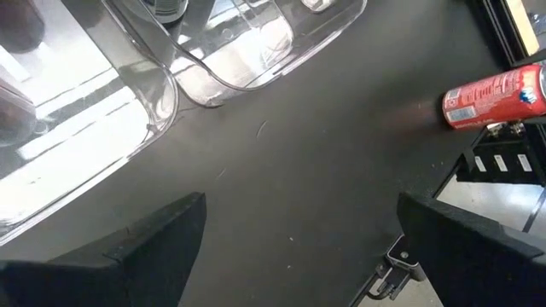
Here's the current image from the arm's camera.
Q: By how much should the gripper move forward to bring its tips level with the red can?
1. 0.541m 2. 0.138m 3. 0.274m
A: 3. 0.274m
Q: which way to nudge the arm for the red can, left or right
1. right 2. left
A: 1. right
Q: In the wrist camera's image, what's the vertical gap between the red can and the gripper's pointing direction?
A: Up by 0.003m.
